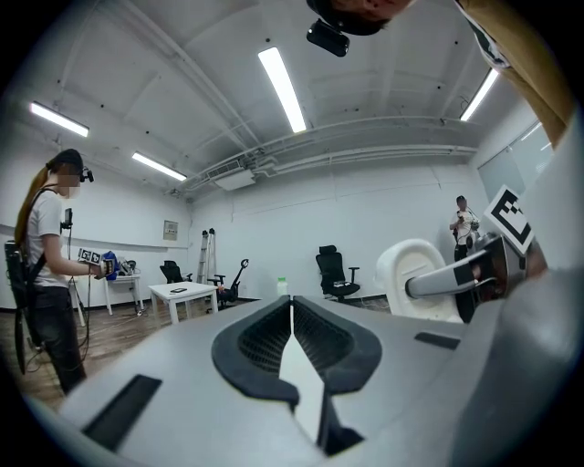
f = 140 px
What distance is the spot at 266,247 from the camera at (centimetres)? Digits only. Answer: 306.0
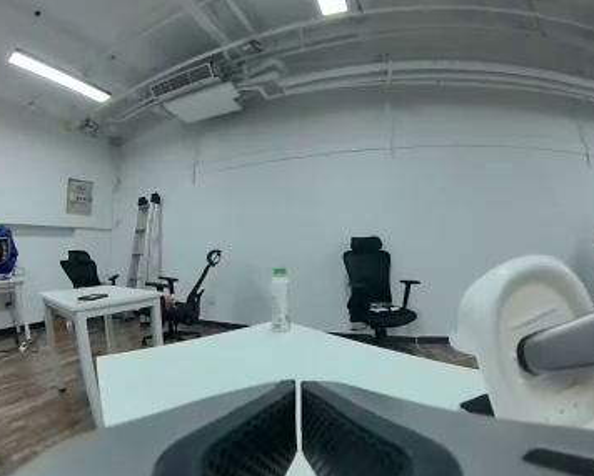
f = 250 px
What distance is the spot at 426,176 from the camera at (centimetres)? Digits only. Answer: 255.3
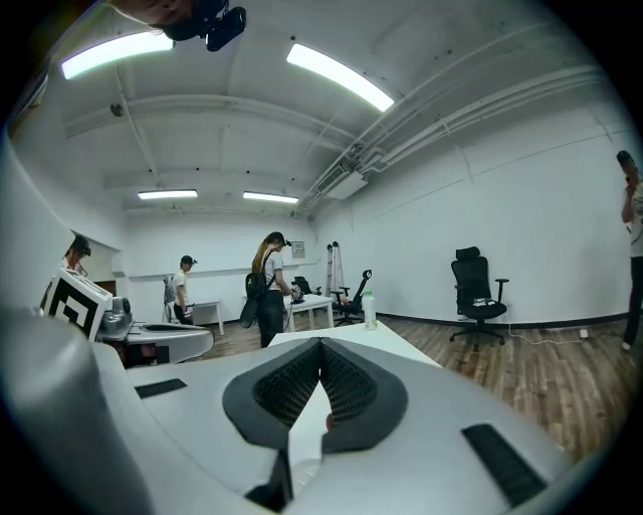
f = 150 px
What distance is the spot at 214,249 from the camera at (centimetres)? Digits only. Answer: 346.9
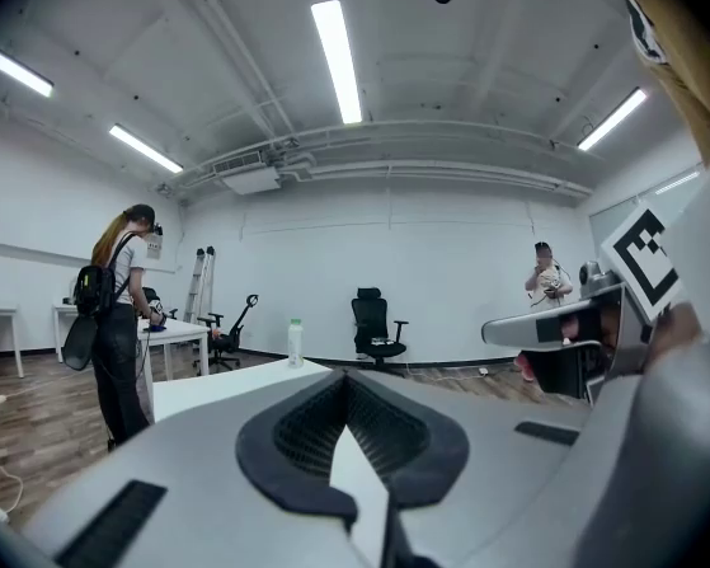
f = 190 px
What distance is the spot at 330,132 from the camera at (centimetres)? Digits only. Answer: 238.2
